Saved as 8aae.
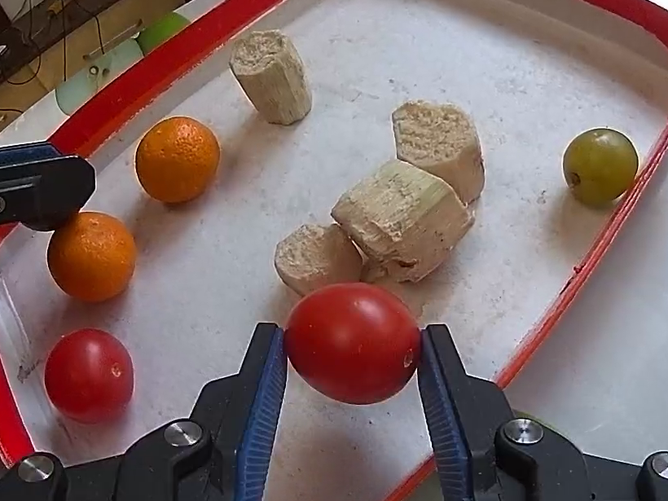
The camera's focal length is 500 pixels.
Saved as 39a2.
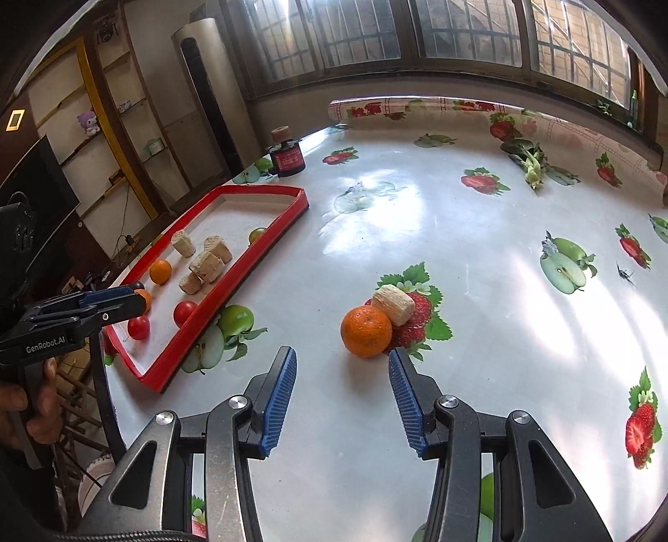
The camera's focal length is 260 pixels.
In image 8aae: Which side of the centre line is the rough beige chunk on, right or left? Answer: right
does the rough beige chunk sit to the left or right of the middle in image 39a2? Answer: left
